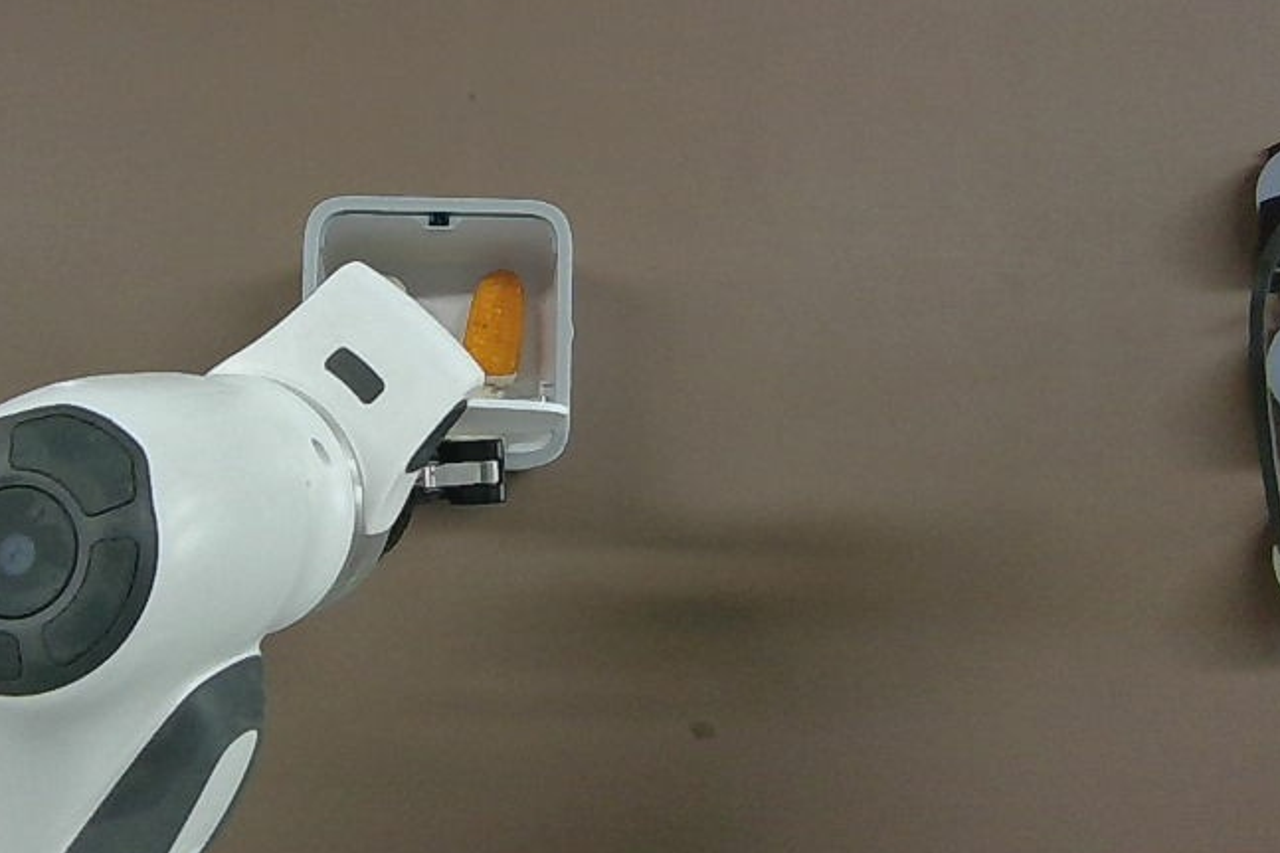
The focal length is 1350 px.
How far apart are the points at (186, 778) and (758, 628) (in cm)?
55.0
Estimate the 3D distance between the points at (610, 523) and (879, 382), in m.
0.20
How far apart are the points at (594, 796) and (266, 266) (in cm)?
39.7
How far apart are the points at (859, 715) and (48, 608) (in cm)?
65.1
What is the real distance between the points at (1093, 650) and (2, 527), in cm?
74.5
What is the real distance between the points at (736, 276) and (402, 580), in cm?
29.4
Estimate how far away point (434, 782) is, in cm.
84.7
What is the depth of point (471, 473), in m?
0.58
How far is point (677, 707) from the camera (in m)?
0.85
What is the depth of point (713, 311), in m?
0.89
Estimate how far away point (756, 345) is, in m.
0.89
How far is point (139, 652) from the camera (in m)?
0.34
